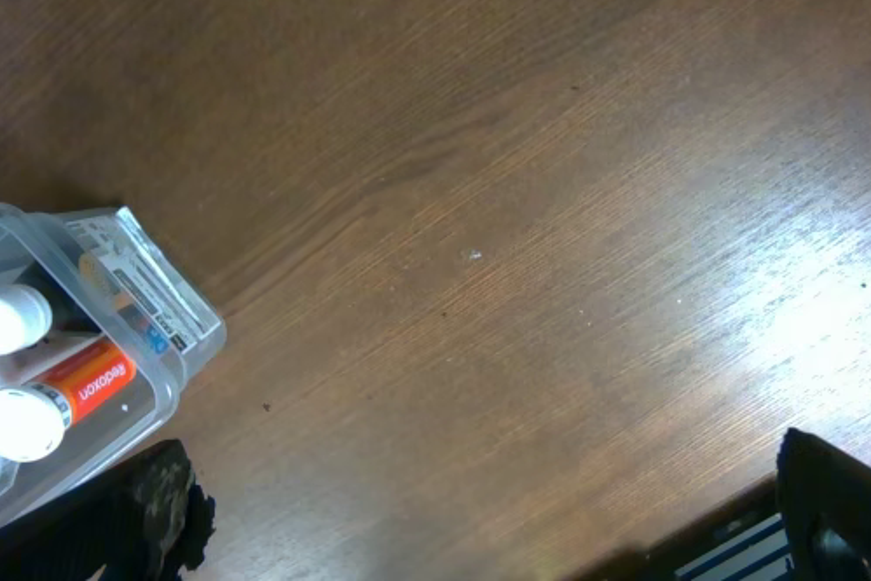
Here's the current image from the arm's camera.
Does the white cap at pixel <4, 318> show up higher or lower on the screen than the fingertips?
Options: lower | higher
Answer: higher
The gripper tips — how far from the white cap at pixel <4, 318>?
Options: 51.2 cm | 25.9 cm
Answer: 25.9 cm
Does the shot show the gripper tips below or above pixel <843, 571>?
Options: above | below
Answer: above
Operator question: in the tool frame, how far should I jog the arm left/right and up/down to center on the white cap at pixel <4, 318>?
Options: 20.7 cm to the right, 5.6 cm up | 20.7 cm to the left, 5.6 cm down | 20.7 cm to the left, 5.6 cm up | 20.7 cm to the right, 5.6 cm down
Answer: 20.7 cm to the left, 5.6 cm down
